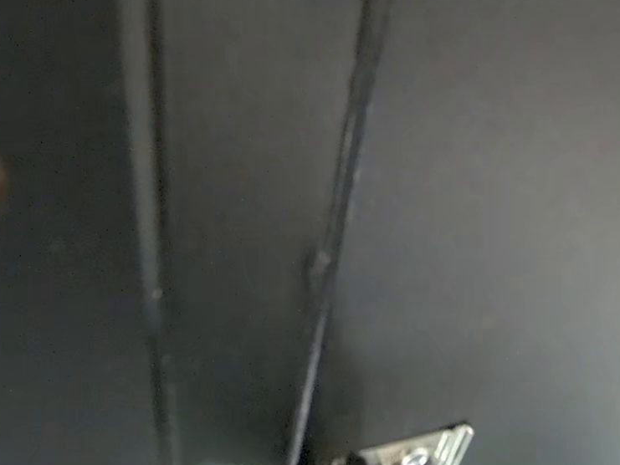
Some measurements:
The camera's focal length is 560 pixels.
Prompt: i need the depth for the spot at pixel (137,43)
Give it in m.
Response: 0.050 metres

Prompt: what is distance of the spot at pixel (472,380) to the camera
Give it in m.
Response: 0.100 metres

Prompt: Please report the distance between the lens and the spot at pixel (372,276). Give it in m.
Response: 0.076 metres

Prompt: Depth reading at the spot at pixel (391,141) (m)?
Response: 0.062 metres

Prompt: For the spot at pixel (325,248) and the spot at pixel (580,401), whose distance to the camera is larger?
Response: the spot at pixel (580,401)

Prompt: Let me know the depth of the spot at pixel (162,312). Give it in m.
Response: 0.070 metres

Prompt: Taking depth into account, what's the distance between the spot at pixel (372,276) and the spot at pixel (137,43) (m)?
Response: 0.041 metres

